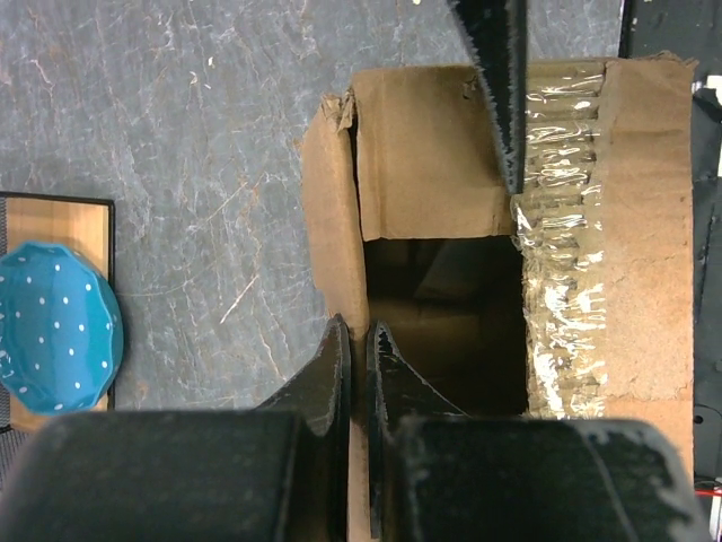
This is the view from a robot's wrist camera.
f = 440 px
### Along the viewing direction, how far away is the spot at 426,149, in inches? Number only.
5.1

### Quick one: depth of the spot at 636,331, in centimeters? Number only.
13.3

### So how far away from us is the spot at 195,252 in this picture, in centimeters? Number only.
44.9

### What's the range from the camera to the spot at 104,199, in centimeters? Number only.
47.2

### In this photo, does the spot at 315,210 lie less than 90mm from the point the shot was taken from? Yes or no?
no

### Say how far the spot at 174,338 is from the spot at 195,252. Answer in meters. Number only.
0.097

